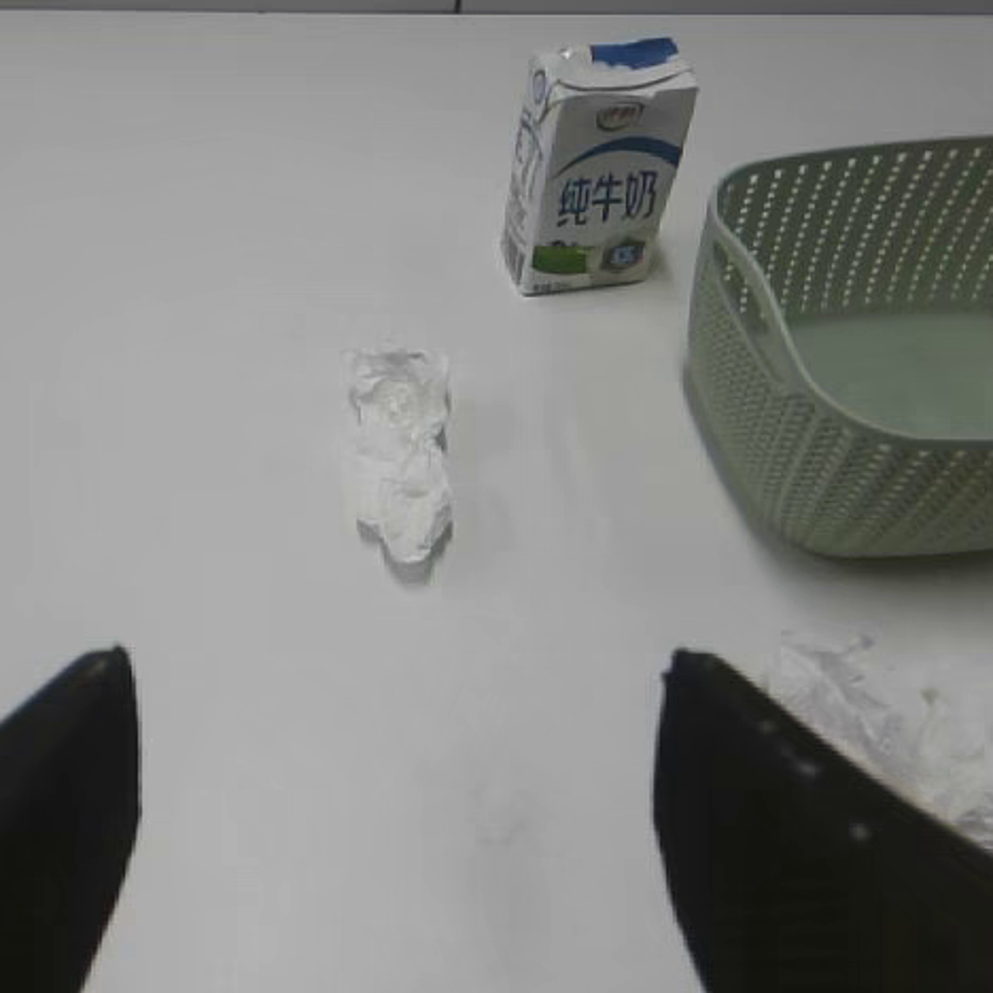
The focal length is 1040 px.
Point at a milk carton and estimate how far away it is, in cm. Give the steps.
Pixel: (601, 166)
Edges: (568, 292), (621, 43)
Apparent span = √((621 − 568)² + (292 − 43)²) = 255 px
Physical span ≈ 10.9 cm
Depth = focal length × physical span / apparent span = 1040 × 10.9 / 255 = 44.5 cm
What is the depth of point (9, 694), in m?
0.355
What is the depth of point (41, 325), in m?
0.468
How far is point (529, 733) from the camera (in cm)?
35.1
